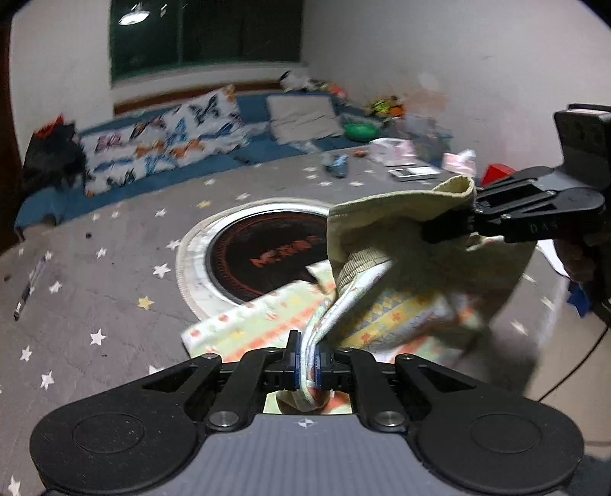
- the point at (476, 75) z distance from camera (m): 1.35
- the point at (122, 79) depth (m): 1.64
- measured depth of the point at (157, 202) (m): 0.50
- larger camera distance the point at (375, 137) or the point at (216, 258): point at (375, 137)
